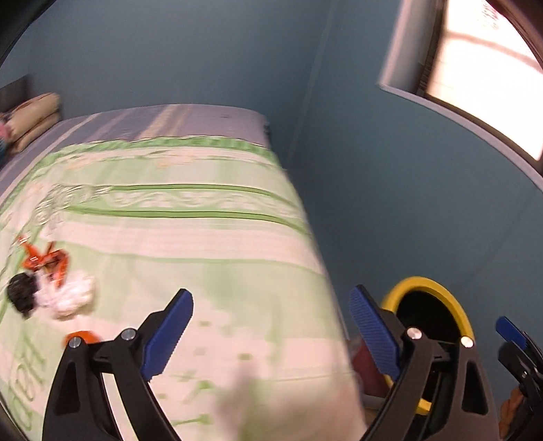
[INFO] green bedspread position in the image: (202, 239)
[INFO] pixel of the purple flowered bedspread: No purple flowered bedspread visible
